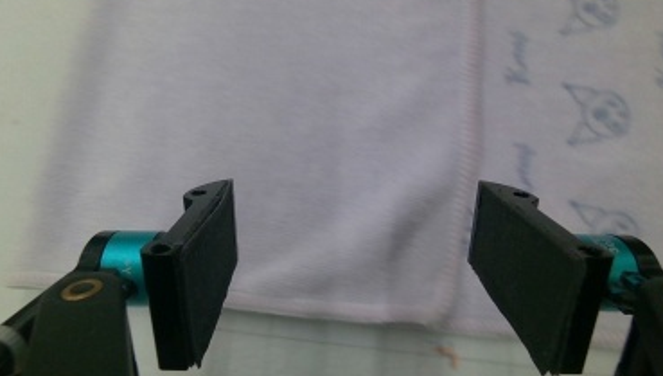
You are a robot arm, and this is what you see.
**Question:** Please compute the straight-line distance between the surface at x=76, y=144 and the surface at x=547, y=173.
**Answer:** Close to 0.219 m.

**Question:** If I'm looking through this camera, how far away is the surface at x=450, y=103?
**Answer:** That's 0.173 m.

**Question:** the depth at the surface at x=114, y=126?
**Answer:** 0.189 m.

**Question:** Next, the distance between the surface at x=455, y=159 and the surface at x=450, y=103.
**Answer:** Straight line: 0.026 m.

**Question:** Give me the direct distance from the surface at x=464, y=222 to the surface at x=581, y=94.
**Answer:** Best guess: 0.076 m.

